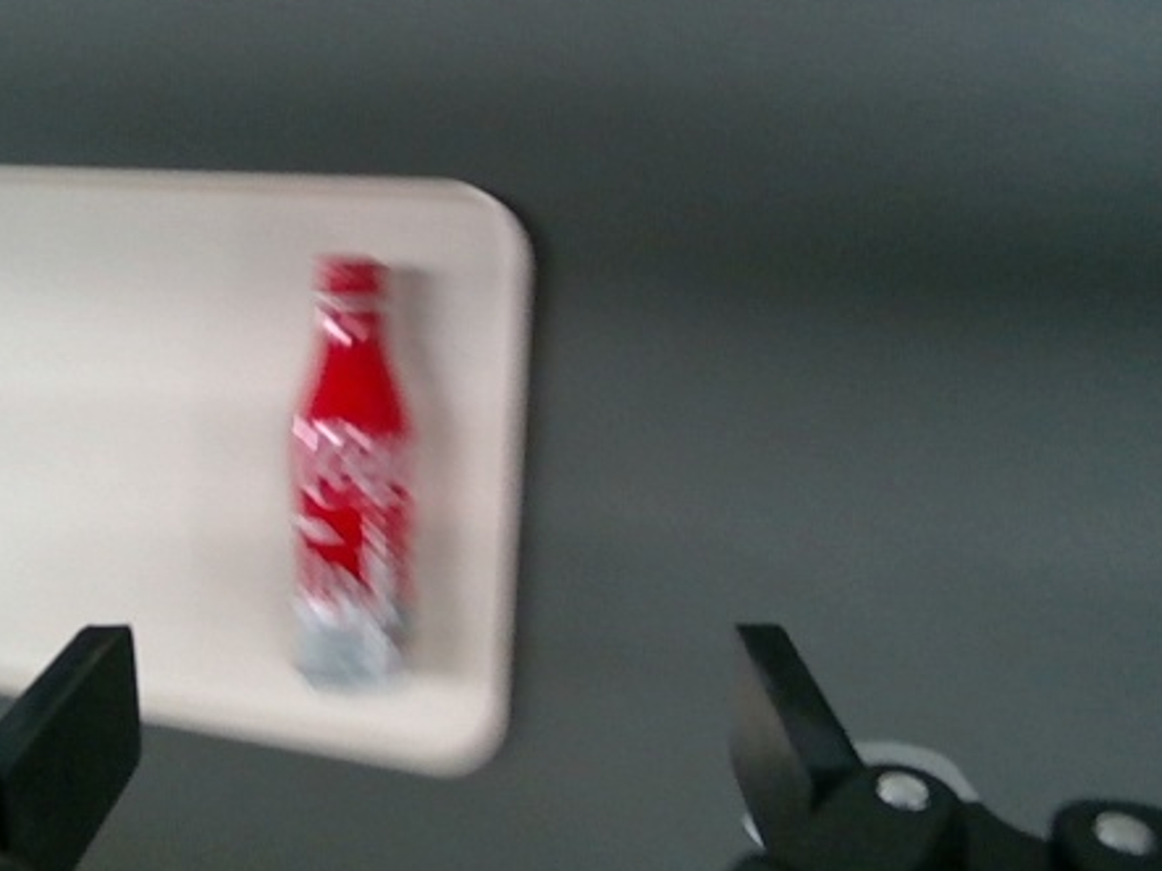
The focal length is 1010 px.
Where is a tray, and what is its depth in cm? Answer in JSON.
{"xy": [69, 350], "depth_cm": 51.1}
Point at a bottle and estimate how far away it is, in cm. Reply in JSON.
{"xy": [350, 442], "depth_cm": 43.7}
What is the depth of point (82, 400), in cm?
51.0
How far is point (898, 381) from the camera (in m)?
0.429
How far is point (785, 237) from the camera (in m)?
0.439
